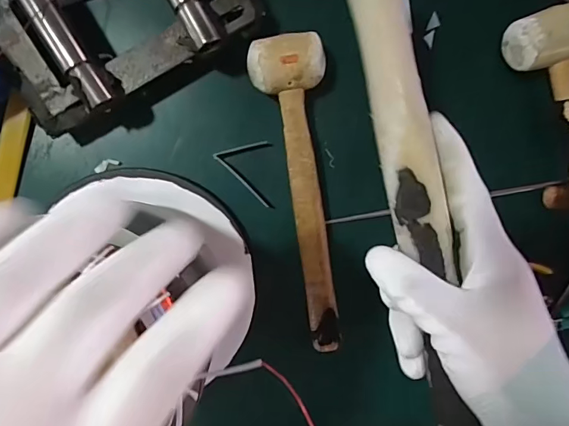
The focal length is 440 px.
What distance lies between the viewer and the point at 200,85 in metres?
0.37

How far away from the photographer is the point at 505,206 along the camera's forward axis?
0.41 meters

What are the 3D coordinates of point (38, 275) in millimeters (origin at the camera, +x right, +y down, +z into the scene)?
(-71, 18, 125)

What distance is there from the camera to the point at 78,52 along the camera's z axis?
1.063 feet

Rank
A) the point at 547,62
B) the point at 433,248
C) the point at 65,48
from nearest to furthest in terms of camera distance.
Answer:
the point at 433,248 < the point at 65,48 < the point at 547,62

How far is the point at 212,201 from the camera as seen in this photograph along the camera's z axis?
37.8 cm

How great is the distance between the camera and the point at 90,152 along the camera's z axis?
378 millimetres

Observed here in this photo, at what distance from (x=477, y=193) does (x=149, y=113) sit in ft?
0.89

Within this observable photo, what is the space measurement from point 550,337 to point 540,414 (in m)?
0.04

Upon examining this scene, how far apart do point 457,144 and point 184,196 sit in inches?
8.72

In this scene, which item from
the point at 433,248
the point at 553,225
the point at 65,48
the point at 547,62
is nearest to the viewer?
the point at 433,248

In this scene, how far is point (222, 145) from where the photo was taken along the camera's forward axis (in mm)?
385

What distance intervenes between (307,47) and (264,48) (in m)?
0.03

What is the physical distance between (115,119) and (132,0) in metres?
0.10

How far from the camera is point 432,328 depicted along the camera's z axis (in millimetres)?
213

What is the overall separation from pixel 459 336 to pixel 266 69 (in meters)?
0.23

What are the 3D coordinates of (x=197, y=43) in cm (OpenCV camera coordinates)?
(-6.6, -12.7, 32.8)

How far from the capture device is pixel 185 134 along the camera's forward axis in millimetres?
381

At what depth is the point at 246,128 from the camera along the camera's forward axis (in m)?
0.39

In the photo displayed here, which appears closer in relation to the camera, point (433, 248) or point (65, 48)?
point (433, 248)

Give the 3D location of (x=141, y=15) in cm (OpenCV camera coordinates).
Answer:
(-12.1, -16.8, 36.9)

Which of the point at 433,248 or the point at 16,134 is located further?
the point at 16,134

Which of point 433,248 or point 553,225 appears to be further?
point 553,225
